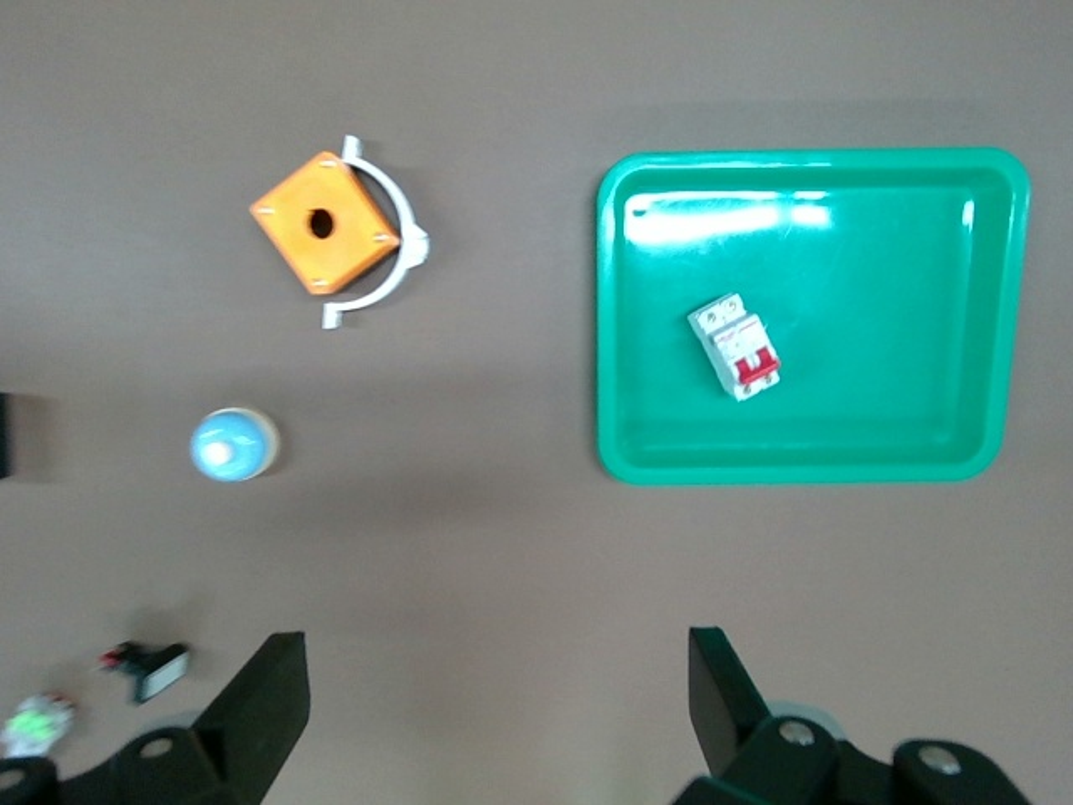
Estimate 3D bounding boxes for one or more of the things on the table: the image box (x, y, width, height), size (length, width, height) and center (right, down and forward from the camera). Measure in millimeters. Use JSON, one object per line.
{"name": "blue round button", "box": [191, 408, 87, 75], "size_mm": [58, 58, 39], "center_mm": [-250, 34, 544]}

